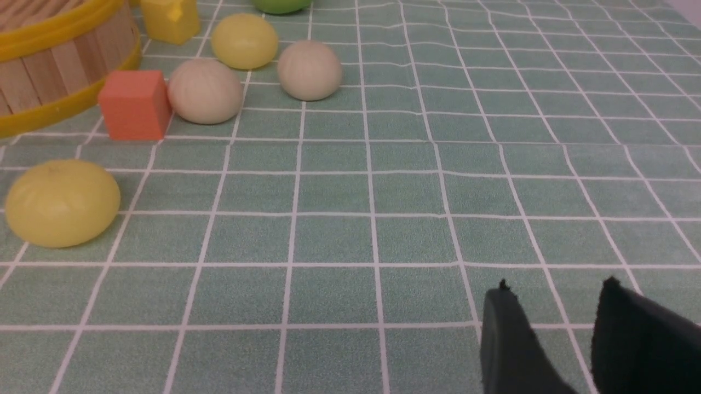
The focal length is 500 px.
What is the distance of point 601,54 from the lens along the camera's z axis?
1.585 ft

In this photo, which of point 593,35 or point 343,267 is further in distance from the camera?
point 593,35

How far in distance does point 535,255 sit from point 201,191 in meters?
0.21

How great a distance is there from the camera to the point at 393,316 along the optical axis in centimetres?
25.5

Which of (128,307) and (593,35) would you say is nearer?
(128,307)

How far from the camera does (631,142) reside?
0.38m

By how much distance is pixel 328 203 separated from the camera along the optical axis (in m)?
0.31

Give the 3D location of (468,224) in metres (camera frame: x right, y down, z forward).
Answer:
(0.066, 0.011, 0.306)

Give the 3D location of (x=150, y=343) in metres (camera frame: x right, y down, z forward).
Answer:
(-0.100, 0.066, 0.238)

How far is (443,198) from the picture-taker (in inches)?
12.68

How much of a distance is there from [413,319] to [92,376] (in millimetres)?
152

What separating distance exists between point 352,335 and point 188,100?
0.680ft

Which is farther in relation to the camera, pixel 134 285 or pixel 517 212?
pixel 517 212

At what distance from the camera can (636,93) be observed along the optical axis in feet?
1.42

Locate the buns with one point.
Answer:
(61, 202)

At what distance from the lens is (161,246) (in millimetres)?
281

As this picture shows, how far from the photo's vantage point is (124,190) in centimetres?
31.3

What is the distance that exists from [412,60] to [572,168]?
0.598 ft
